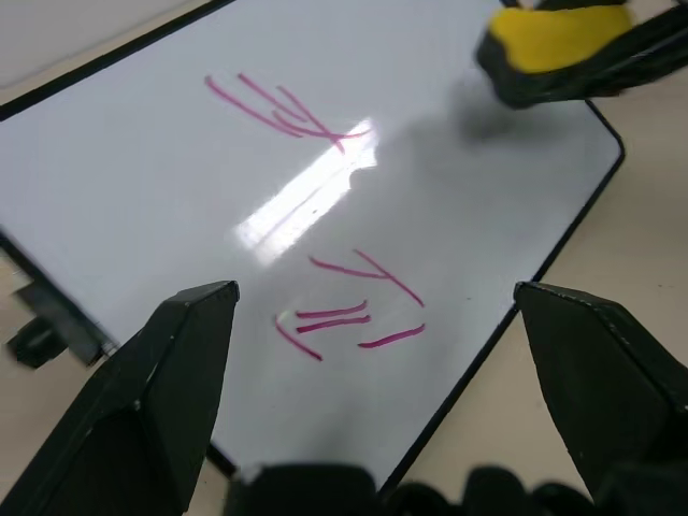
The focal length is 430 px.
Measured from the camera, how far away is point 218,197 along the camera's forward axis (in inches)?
6.61

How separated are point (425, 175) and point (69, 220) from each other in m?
0.15

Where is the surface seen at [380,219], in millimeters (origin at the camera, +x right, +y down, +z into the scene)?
(16, -18, 190)

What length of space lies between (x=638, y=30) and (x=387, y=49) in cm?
10.9

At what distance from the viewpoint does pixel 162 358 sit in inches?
2.55

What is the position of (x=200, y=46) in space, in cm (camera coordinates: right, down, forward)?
(-6.2, -9.3, 18.1)

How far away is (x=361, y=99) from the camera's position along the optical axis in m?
0.20

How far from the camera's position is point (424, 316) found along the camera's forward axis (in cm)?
18.6

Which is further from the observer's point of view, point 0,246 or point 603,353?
point 0,246

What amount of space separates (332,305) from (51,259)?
10.2 centimetres

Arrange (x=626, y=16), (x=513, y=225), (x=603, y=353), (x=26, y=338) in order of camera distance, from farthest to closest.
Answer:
(x=513, y=225)
(x=626, y=16)
(x=26, y=338)
(x=603, y=353)

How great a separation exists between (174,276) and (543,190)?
0.618ft

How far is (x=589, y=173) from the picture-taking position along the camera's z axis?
0.789ft

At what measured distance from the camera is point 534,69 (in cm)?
15.2

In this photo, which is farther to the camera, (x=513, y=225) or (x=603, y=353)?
(x=513, y=225)

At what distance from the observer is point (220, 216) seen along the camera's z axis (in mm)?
166

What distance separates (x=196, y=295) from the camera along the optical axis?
87mm

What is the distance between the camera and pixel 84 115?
0.16m

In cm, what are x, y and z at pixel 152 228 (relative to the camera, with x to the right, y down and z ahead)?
(-7.1, -1.2, 15.6)

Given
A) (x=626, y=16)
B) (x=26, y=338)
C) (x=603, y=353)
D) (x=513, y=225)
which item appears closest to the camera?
(x=603, y=353)

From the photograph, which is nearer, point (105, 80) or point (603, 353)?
point (603, 353)

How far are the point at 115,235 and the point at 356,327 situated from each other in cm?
9.7
